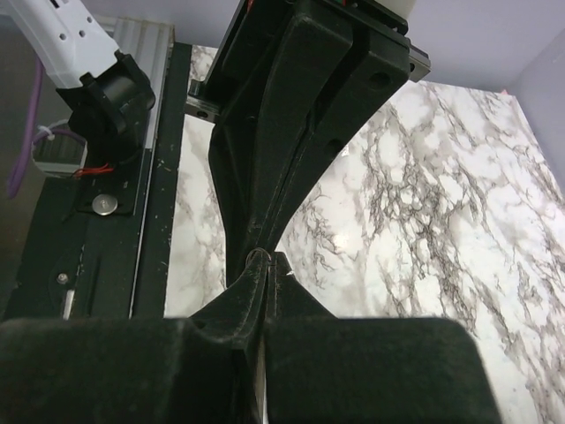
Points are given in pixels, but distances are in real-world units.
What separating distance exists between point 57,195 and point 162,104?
21.2 cm

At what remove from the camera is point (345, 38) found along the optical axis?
0.114 metres

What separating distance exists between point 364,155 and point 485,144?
0.903ft

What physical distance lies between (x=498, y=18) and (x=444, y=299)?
0.551 metres

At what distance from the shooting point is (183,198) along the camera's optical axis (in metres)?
0.478

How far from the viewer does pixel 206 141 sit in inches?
20.87

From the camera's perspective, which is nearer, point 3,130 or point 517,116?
point 3,130

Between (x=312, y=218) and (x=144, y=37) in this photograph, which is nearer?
(x=312, y=218)

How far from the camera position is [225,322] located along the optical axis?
0.248 ft

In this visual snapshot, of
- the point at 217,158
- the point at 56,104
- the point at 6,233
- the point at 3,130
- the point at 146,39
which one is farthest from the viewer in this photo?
the point at 146,39

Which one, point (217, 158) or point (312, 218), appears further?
point (312, 218)

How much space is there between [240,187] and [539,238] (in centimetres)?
63.2

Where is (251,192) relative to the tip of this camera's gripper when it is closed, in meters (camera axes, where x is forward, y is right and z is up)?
(-0.001, -0.008, 0.029)

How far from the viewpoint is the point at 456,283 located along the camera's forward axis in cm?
51.1

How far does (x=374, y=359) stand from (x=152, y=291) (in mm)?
425

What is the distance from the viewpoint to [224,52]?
149 mm

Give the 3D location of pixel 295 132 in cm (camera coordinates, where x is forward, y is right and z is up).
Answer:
(13.9, 0.4, 3.2)

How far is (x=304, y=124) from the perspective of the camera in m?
0.138

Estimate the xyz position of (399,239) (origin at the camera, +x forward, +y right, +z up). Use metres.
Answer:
(0.525, 0.174, -0.039)

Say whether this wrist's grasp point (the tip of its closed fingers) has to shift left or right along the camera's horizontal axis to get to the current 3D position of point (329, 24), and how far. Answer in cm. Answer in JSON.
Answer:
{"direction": "right", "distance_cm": 2.1}

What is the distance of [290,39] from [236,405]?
105mm

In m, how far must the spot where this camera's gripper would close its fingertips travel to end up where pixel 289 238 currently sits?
0.337

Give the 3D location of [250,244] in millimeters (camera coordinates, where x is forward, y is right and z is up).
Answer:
(157, -16, -14)

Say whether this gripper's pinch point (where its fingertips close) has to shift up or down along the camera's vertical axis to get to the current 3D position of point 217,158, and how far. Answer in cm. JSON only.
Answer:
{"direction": "up", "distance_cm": 4.9}

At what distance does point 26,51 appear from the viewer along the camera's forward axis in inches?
20.91

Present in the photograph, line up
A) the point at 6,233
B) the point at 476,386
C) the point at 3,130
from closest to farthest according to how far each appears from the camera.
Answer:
the point at 476,386 < the point at 6,233 < the point at 3,130

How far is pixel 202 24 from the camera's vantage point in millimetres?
627
